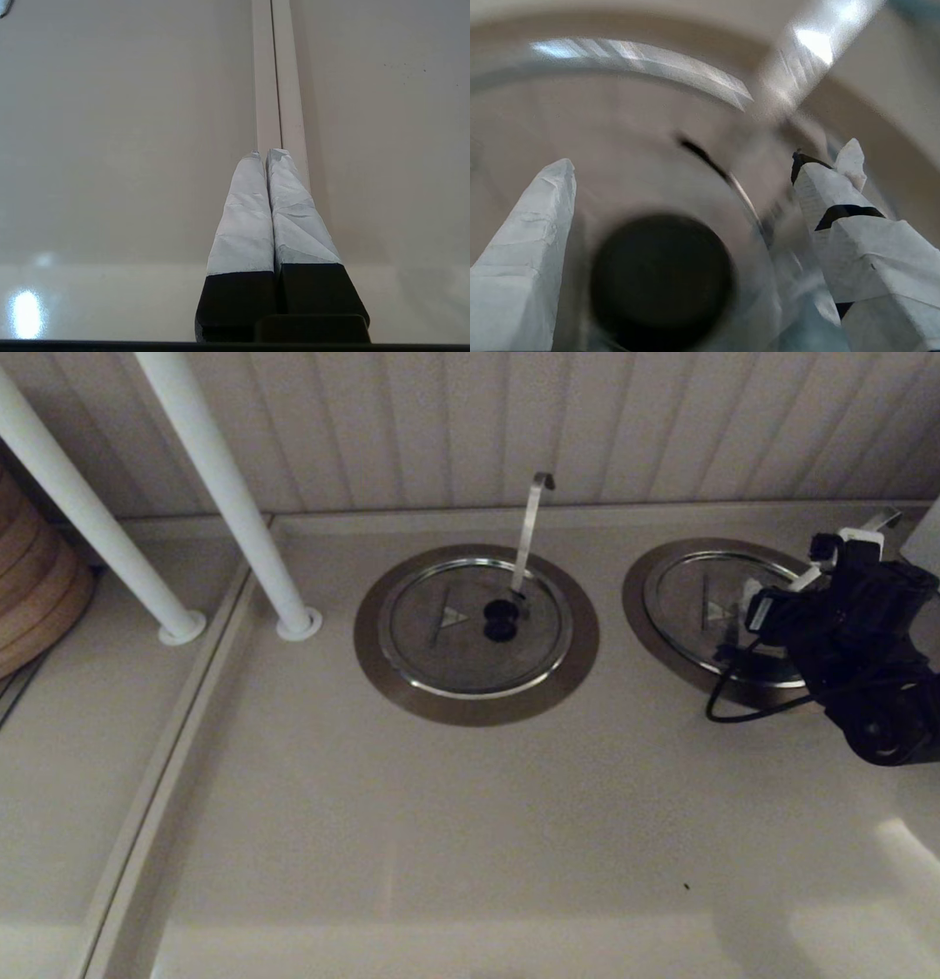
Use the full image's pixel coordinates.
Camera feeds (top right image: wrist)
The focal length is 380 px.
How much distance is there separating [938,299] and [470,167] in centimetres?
16.4

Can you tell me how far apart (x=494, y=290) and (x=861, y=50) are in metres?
0.22

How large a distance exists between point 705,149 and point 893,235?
10.4 cm

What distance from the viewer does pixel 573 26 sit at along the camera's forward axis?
18.9cm

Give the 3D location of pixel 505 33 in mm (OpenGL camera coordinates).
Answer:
(-102, 73, -181)

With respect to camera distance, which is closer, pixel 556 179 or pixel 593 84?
pixel 556 179

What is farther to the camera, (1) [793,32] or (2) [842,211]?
(1) [793,32]

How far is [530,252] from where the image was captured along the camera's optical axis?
7.4 cm

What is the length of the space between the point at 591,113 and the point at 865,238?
0.13 metres

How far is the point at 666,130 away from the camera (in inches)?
6.99

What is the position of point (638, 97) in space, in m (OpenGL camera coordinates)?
(-0.033, 0.039, -0.182)

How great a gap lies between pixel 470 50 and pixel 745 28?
0.14 metres

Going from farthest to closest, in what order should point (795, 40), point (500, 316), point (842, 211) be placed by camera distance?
1. point (795, 40)
2. point (842, 211)
3. point (500, 316)

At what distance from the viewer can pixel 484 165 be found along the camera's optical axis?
0.500ft

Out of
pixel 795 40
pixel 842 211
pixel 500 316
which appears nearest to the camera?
pixel 500 316

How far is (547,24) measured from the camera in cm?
18.8

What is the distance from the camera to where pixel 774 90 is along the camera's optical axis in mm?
192

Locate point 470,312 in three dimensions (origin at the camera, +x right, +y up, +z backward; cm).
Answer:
(-4.0, -2.4, -5.9)

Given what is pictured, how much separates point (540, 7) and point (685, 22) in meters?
0.08

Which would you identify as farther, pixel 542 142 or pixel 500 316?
pixel 542 142

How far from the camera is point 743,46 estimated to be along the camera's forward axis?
20.3 centimetres

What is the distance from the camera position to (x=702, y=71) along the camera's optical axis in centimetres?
18.8

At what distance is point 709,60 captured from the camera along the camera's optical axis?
0.633ft
